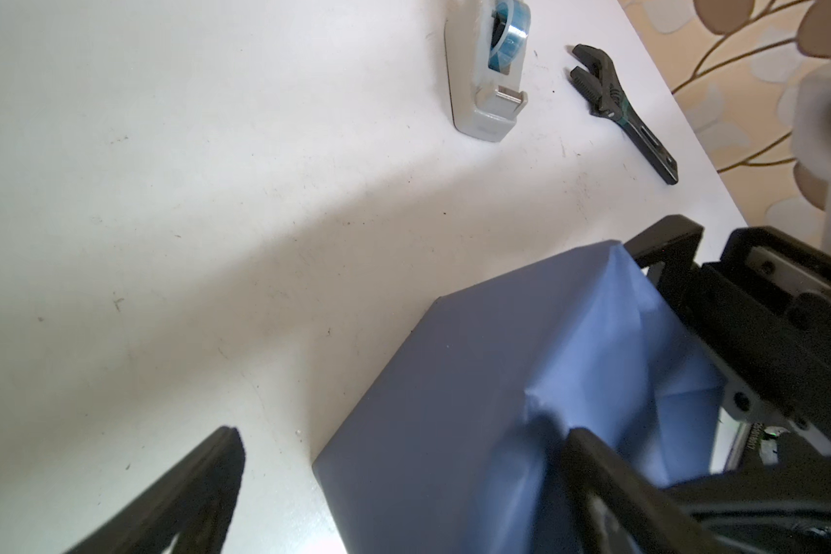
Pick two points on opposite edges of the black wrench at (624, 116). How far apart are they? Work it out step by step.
Actual span ~ 20.2 cm
Opposite edges: (573, 46), (674, 184)
Span in the image = sqrt((674 - 573)**2 + (184 - 46)**2) = 171 px
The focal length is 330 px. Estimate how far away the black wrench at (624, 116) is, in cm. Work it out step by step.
Depth = focal length * actual span / span in the image = 330 * 20.2 / 171 = 39.0 cm
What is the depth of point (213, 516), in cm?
8.2
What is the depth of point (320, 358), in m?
0.197
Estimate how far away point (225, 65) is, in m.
0.216
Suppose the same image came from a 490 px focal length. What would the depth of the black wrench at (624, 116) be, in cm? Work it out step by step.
Depth = focal length * actual span / span in the image = 490 * 20.2 / 171 = 57.9 cm
